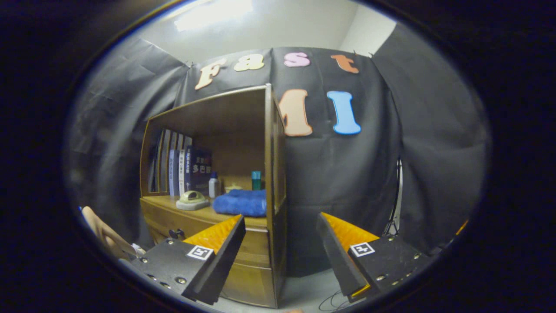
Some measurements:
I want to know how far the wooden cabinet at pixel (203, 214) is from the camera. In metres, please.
Roughly 0.335 m from the viewpoint.
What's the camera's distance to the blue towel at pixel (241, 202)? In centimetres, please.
The blue towel at pixel (241, 202) sits about 35.7 cm away.
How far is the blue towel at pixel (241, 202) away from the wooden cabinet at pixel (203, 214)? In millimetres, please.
It's about 127 mm.
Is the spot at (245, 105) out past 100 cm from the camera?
no
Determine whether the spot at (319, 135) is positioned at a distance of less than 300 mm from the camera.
no
